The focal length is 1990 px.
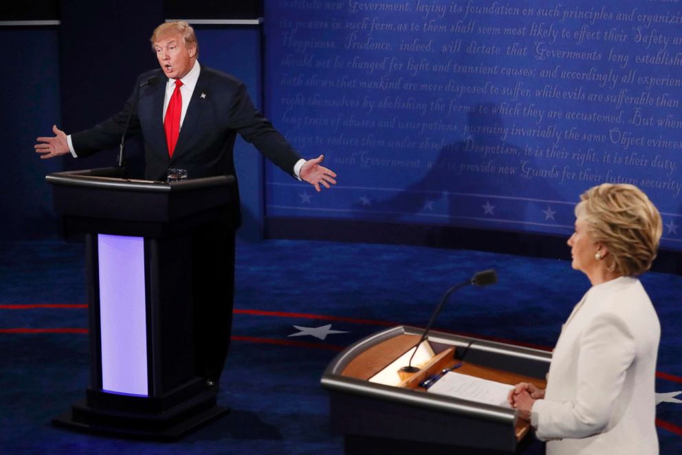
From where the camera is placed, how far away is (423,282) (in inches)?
571

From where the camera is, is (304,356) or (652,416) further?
(304,356)

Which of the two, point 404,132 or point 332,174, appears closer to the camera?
point 332,174

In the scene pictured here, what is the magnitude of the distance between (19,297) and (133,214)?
5.74 meters

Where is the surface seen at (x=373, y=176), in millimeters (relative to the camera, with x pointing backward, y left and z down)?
(-17281, -283, -438)

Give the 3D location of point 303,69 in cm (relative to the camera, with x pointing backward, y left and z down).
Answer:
(-1720, 32, -137)

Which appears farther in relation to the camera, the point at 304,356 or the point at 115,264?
the point at 304,356

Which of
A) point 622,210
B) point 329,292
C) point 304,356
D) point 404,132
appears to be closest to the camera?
point 622,210

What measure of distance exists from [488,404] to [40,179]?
13.0m

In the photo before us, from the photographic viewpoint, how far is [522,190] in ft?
53.8

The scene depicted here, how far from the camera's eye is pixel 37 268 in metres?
15.4

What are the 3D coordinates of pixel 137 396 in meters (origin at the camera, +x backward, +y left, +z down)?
(-8.66, 0.88, 0.73)

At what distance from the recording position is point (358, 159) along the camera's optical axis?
17.3m

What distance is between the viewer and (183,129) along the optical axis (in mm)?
8945

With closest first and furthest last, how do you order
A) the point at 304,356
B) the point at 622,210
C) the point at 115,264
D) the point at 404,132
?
1. the point at 622,210
2. the point at 115,264
3. the point at 304,356
4. the point at 404,132

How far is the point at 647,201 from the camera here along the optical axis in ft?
14.6

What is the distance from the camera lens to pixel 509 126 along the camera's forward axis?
16297mm

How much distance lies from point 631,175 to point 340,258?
7.99 ft

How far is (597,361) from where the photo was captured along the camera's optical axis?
4.37m

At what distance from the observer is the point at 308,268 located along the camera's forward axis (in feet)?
50.5

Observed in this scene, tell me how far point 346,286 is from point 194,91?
5390 mm

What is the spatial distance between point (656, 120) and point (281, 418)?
6.78 meters

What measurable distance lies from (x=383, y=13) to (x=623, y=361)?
12514mm
